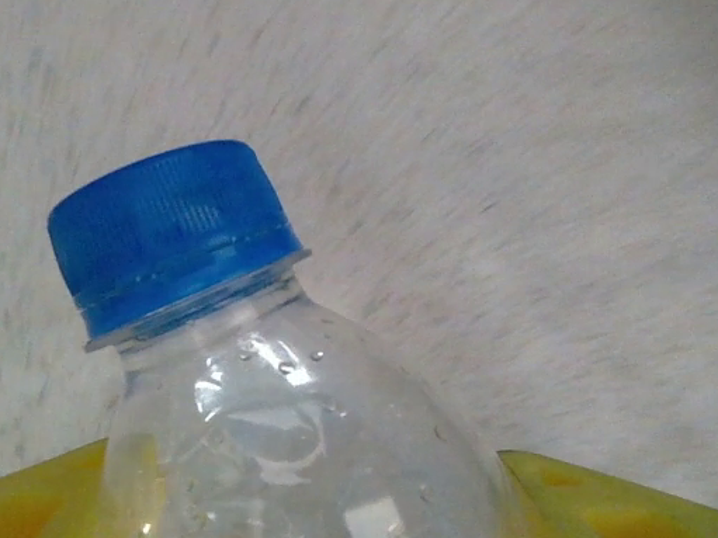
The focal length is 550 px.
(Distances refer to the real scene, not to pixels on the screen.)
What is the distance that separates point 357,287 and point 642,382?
0.155 m

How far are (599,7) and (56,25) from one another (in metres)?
0.321

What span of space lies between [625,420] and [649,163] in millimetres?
156

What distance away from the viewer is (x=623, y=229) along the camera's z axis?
304mm

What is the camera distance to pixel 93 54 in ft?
0.699

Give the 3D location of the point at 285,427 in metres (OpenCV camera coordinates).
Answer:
(-0.010, 0.022, 0.074)

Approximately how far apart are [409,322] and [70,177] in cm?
14.5

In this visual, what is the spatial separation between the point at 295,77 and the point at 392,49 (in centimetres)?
5.9

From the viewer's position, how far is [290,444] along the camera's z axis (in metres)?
0.073

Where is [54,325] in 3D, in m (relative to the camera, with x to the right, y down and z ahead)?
(-0.104, 0.019, 0.178)

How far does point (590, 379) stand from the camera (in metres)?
0.264

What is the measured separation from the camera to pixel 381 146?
25.6 centimetres

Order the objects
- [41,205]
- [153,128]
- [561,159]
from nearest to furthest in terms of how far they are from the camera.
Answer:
[41,205] → [153,128] → [561,159]

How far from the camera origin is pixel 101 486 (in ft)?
0.233

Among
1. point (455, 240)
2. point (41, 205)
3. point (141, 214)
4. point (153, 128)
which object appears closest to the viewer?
point (141, 214)

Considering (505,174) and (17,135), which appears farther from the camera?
(505,174)

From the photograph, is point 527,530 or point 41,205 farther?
point 41,205

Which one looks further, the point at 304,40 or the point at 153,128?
the point at 304,40

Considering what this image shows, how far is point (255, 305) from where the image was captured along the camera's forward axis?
7.7 cm

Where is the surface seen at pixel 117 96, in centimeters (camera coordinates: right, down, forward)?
(-9.6, -6.9, 21.2)

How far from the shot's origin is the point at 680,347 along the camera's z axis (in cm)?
29.4

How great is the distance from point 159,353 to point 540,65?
306mm

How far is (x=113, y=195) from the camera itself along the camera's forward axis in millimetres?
73
